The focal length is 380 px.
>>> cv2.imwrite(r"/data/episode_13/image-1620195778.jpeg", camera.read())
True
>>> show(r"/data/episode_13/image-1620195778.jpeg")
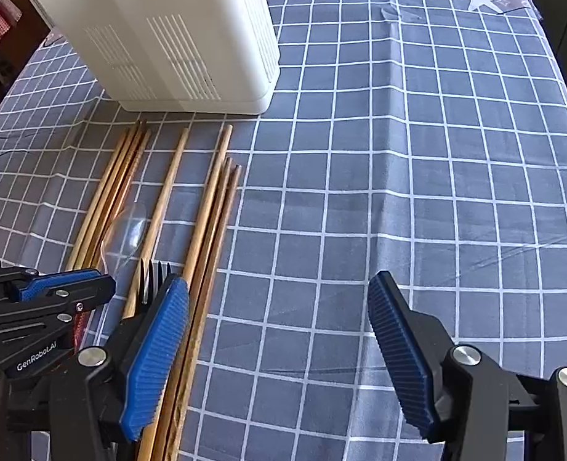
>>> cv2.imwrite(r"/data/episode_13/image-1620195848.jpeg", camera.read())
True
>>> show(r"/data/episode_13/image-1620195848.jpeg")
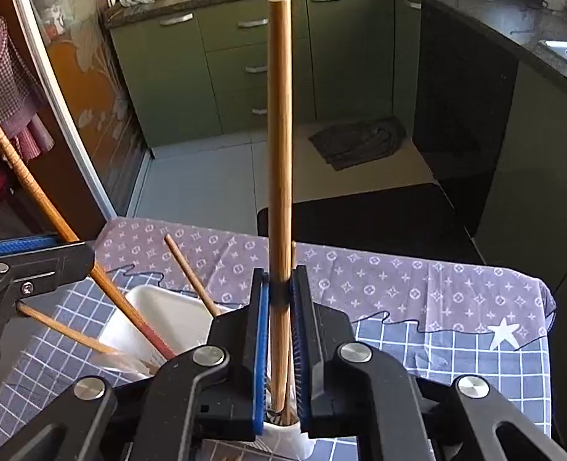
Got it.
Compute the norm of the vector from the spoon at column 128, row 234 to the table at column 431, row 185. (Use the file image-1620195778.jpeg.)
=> 19.7 centimeters.
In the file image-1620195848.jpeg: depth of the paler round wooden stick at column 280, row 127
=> 9.5 centimeters.
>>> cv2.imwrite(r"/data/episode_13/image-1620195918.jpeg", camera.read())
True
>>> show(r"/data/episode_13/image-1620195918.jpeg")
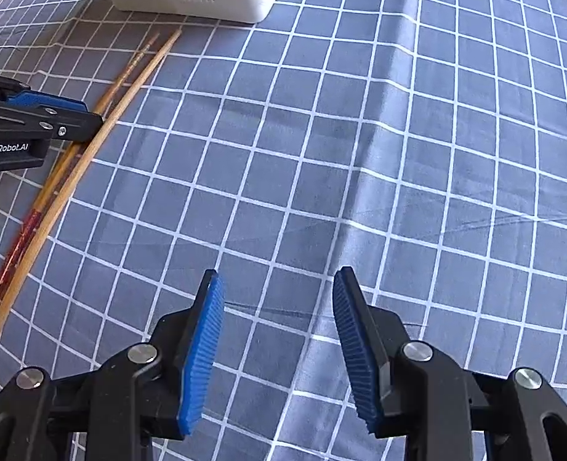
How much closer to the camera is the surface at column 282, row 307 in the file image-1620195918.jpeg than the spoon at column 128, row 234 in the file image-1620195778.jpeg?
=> 6.6 centimeters.
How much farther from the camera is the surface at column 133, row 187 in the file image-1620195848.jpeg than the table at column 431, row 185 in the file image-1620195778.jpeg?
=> 144.8 centimeters.
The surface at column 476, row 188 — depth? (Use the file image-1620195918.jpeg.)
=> 17.5 centimeters.
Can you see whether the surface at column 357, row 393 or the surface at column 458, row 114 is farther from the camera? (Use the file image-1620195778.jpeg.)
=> The surface at column 458, row 114.
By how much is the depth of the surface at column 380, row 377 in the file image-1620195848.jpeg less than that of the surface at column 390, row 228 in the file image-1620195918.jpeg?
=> 10.3 centimeters.
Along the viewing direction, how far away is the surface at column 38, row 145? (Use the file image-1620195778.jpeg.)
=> 30.2 centimeters.
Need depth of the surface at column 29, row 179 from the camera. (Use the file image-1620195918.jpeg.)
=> 21.4 centimeters.
